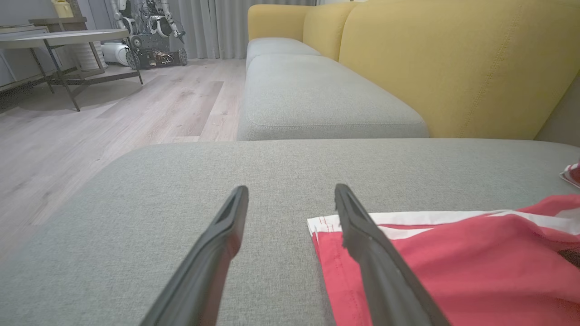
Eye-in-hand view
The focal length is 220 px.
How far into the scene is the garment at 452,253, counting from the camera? 197 mm
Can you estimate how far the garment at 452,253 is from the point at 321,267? 121 mm
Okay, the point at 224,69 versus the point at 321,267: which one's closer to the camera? The point at 321,267
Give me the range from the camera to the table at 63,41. 1296 mm
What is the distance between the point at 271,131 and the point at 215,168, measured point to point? 265 mm
